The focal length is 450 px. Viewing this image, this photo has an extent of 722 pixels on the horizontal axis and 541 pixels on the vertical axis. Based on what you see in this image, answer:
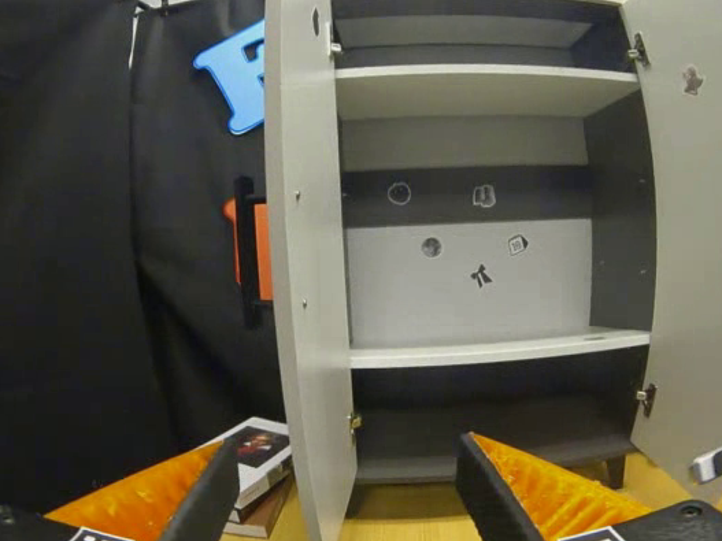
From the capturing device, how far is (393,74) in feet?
1.800

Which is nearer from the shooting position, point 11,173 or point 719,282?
point 719,282

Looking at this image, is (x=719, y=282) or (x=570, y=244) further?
(x=570, y=244)

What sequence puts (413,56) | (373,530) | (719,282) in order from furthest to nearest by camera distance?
(413,56) → (373,530) → (719,282)

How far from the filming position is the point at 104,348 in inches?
35.47

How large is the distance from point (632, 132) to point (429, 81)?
0.342m

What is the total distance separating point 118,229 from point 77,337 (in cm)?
32.6

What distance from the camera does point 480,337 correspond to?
0.763 metres

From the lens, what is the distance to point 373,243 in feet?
2.478

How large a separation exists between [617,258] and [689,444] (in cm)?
37.7

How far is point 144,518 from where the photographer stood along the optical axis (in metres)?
0.091

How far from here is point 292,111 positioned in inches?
13.34

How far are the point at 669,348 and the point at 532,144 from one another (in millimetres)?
464

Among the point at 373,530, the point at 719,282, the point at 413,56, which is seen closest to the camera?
the point at 719,282

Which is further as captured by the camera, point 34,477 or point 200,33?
point 200,33

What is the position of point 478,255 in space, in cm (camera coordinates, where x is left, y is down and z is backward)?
(-20.7, -2.9, -74.7)

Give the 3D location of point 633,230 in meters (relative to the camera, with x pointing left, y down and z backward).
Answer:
(-0.440, -0.070, -0.607)

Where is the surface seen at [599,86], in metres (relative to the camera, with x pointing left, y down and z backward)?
(-0.371, -0.321, -0.552)

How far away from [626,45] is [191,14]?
1081mm

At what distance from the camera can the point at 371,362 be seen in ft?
1.866

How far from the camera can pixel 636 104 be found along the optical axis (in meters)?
0.544

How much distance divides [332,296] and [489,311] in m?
0.390

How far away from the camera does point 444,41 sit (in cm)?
74.6
